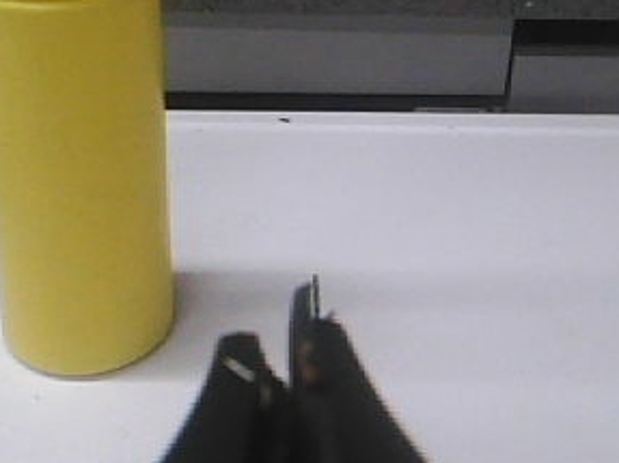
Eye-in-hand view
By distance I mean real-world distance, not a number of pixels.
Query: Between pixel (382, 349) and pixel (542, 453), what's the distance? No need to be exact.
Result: 7 cm
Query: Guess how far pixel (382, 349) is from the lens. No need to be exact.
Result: 40 cm
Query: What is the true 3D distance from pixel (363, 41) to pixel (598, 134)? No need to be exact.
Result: 13 cm
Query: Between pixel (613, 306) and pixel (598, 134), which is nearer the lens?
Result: pixel (613, 306)
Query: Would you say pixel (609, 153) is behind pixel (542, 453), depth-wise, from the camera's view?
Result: yep
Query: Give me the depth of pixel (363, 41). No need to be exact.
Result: 54 cm
